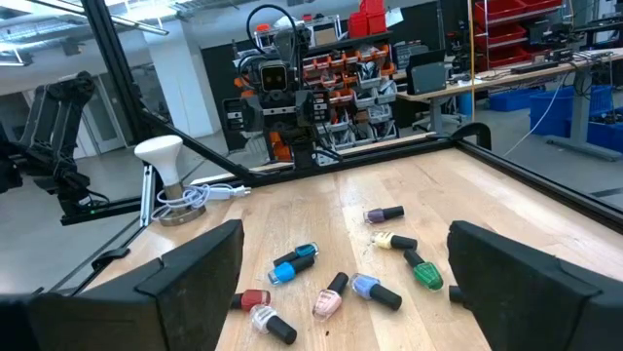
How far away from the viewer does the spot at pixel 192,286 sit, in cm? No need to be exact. 7 centimetres.
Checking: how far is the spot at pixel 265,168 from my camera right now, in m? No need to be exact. 0.85 metres from the camera.
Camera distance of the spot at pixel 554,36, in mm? Approximately 2583 millimetres.
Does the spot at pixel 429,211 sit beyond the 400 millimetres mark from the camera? Yes
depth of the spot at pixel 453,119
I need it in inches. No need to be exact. 139 inches.
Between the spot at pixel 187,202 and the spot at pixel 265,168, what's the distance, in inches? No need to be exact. Just about 10 inches.
